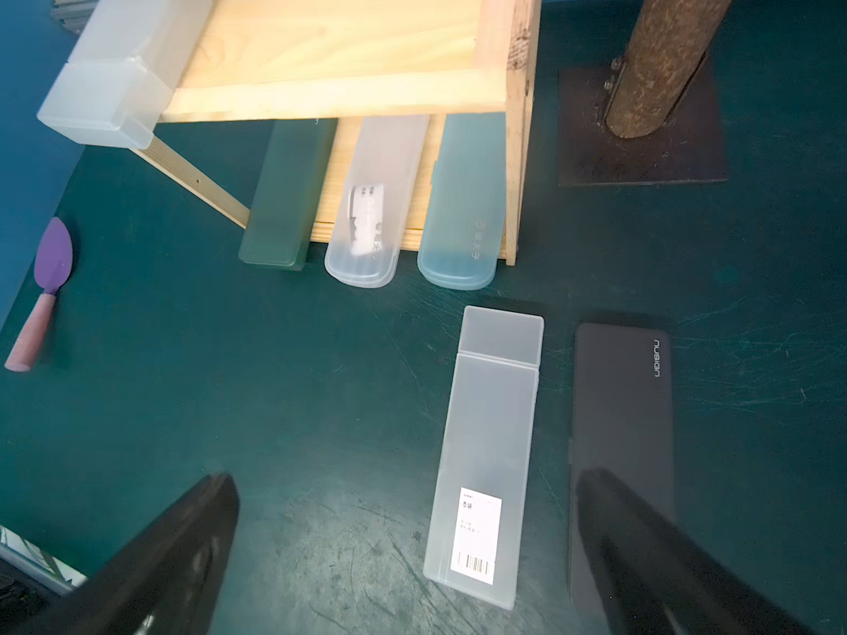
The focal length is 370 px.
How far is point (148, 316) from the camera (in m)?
0.478
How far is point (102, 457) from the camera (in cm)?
43.5
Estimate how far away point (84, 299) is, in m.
0.518
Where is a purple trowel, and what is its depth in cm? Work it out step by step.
Position in the image: (55, 245)
Endpoints: (22, 371), (64, 224)
Span in pixels = √((64 − 22)² + (371 − 224)²) = 153 px
Physical span ≈ 21.1 cm
Depth = focal length × physical span / span in pixels = 370 × 21.1 / 153 = 51.0 cm
